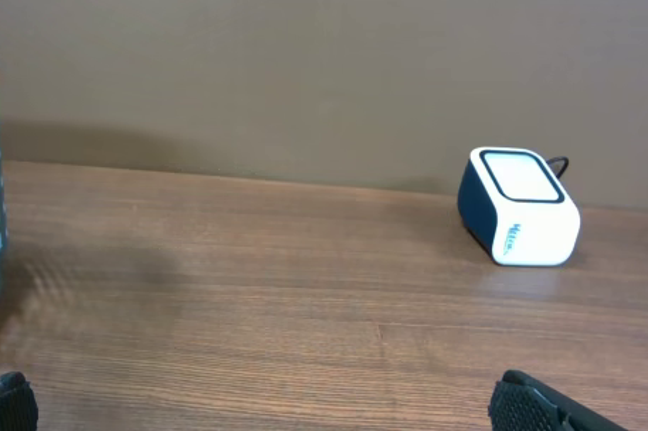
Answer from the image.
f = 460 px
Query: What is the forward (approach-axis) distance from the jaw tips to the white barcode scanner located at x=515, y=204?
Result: 35.0 cm forward.
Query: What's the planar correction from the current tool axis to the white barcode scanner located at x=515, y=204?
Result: Shift 24.7 cm right and 10.2 cm down.
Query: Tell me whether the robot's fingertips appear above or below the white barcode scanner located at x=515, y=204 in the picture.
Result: In the picture, the robot's fingertips are below the white barcode scanner located at x=515, y=204.
